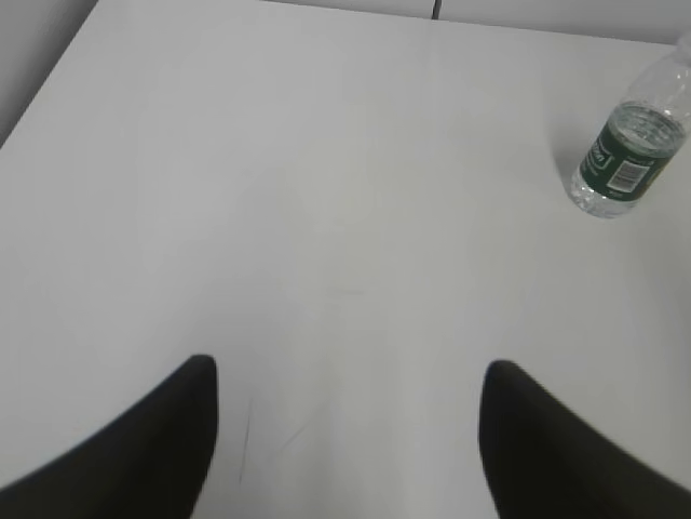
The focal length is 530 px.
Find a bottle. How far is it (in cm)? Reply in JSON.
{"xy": [633, 147], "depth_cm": 41.6}
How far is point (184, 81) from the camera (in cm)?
54.7
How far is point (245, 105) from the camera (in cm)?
53.3
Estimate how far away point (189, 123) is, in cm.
50.9
